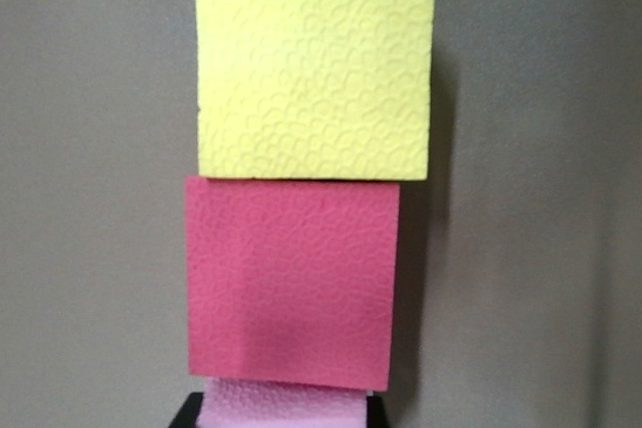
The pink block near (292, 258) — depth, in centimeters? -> 12.5
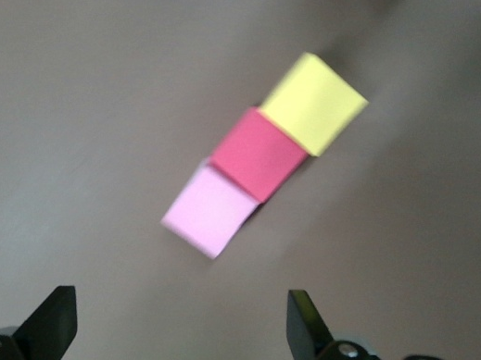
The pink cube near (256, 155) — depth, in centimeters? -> 30.8
